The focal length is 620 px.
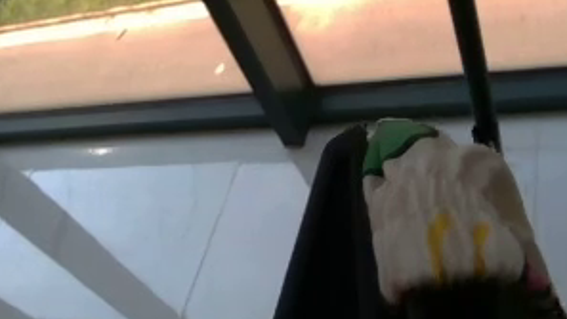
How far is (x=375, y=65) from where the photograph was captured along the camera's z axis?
1.325 meters

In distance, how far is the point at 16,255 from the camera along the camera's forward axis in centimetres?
143.9

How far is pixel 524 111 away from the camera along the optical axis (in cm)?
118.8

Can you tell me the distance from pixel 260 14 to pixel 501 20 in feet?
1.540

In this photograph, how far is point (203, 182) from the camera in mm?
1365

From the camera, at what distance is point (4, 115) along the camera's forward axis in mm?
1745

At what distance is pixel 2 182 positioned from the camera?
1612 millimetres

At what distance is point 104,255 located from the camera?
1.348m

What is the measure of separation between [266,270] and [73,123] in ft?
2.356

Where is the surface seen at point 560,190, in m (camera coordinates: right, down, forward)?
(0.495, 0.054, 1.086)

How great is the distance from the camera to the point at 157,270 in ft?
4.187

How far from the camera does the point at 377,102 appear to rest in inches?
50.58

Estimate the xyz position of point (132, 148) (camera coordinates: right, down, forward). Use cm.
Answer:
(-35.6, -2.7, 151.1)

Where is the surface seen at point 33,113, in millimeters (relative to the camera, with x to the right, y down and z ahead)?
(-665, -123, 1706)

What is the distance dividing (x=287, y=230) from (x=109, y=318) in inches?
15.50

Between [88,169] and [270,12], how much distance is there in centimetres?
61.5

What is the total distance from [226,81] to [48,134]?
0.525 m
